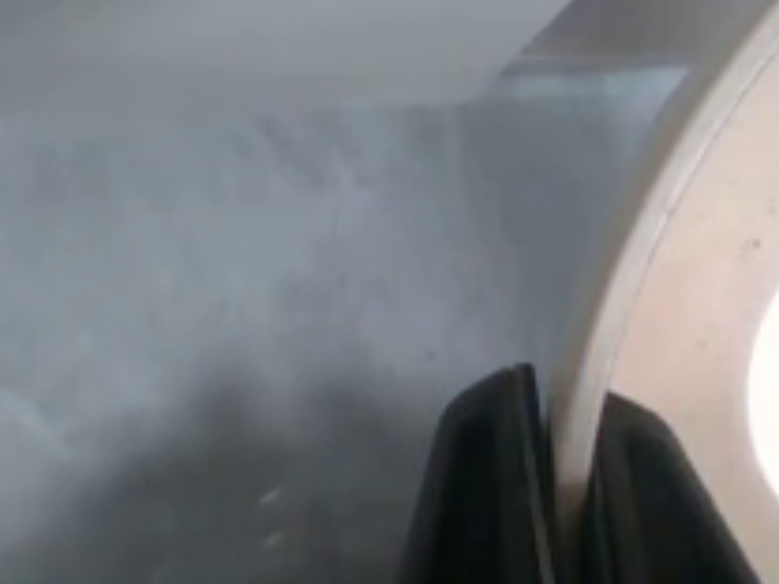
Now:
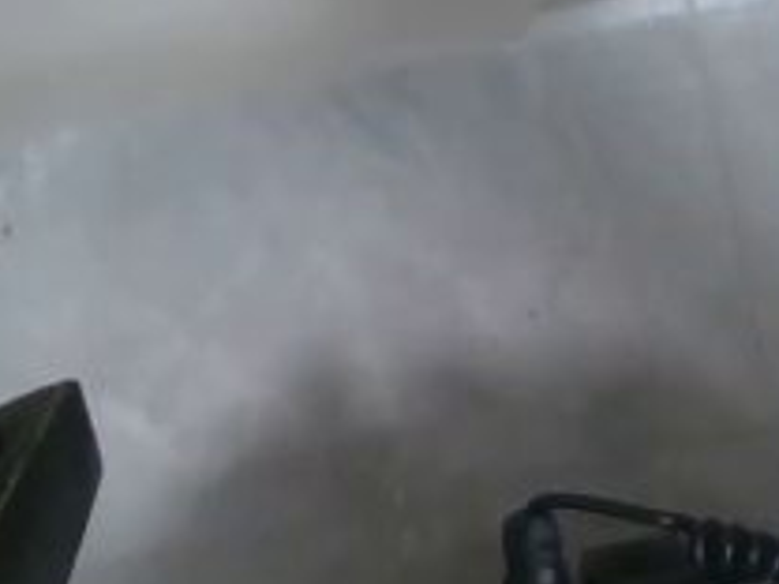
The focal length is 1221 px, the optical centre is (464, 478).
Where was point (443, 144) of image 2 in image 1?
[362, 184]
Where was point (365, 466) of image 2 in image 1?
[253, 482]
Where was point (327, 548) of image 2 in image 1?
[207, 558]
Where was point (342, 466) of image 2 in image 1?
[231, 479]
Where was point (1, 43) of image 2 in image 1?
out of view
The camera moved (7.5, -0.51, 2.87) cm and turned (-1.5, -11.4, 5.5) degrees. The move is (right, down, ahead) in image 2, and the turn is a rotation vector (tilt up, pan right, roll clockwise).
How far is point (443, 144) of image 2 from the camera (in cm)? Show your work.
Same point in image 1: (362, 184)
Lens distortion: small
Corrected for the turn = (362, 184) rotated by (1.5, 11.4, -5.5) degrees = (576, 149)
Shift in x = 576 - 443 = 133 px
Pixels from centre = 576 - 464 = 112 px
Depth = (focal length * move right - pixels from centre * move ahead) / shift = (1221 * 7.5 - 112 * 2.87) / 133 = (9157.5 - 321.44) / 133 = 8836.06 / 133 = 66.4 cm
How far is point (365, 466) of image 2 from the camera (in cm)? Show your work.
Same point in image 1: (253, 482)
Lens distortion: small
Corrected for the turn = (253, 482) rotated by (1.5, 11.4, -5.5) degrees = (497, 458)
Shift in x = 497 - 365 = 132 px
Pixels from centre = 497 - 464 = 33 px
Depth = (focal length * move right - pixels from centre * move ahead) / shift = (1221 * 7.5 - 33 * 2.87) / 132 = (9157.5 - 94.71) / 132 = 9062.79 / 132 = 68.7 cm
